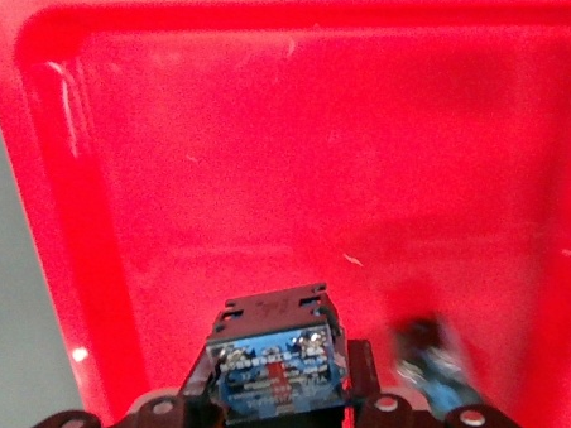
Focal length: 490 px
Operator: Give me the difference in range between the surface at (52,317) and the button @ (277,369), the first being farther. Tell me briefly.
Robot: Around 14 centimeters, I think.
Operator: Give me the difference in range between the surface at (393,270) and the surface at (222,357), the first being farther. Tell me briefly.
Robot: Around 11 centimeters, I think.
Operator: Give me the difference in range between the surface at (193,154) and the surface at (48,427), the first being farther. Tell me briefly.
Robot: Around 11 centimeters, I think.
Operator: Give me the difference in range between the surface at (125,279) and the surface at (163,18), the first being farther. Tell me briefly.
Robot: Around 6 centimeters, I think.
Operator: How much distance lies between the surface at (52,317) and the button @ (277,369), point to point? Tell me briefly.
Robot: 19 centimeters or so.
